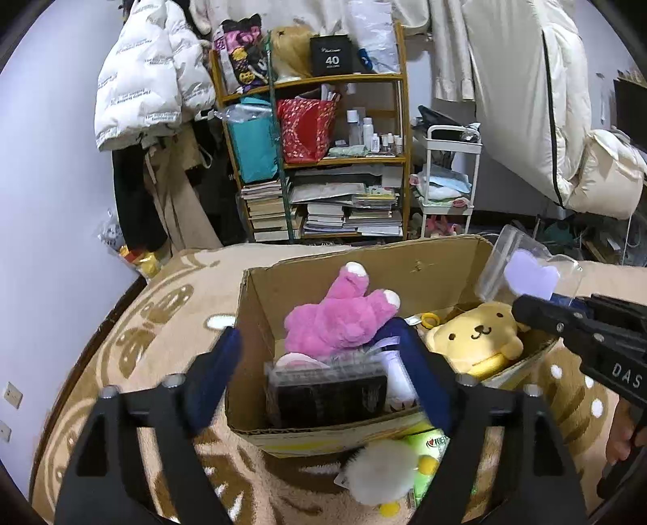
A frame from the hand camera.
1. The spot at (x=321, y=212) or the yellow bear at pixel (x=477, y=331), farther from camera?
the spot at (x=321, y=212)
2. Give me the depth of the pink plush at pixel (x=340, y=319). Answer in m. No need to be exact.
0.21 meters
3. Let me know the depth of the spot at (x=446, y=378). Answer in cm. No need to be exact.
7 centimeters
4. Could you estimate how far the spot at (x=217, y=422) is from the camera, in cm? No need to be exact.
20 centimeters
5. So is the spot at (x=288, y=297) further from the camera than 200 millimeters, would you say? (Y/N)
Y
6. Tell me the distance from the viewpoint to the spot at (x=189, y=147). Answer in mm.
834 millimeters
